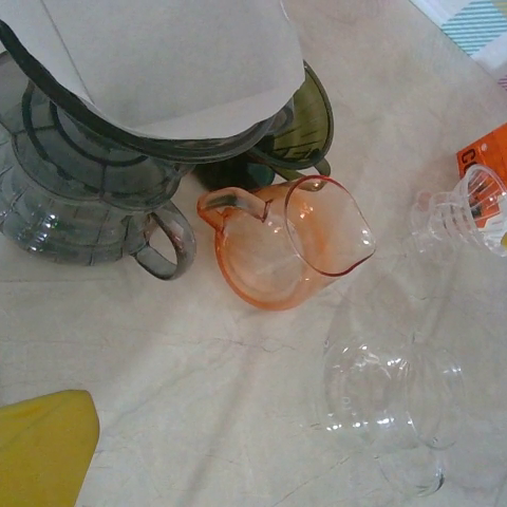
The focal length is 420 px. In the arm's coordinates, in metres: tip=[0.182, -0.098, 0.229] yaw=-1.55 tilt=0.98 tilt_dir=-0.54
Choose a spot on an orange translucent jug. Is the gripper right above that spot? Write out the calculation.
Orange translucent jug: pixel (290, 237)
Spot straight below the gripper: (84, 401)
Offset right in the image ~ 0.089 m
Offset up in the image ~ 0.101 m
Image right, in the arm's axes = (cos(yaw), sin(yaw)) = (cos(-1.55), sin(-1.55)) = (0.021, -1.000)
Image up, in the arm's axes = (-sin(yaw), cos(yaw)) = (1.000, 0.021)
Move = offset right * image right + offset up * image up = 0.089 * (0.021, -1.000) + 0.101 * (1.000, 0.021) = (0.103, -0.087) m
Goal = tip + move = (0.182, -0.098) + (0.103, -0.087) = (0.285, -0.185) m
Length of the move = sqrt(0.103**2 + (-0.087)**2) = 0.135 m
Lined up (within 0.02 m)? 0.135 >= 0.02, so no
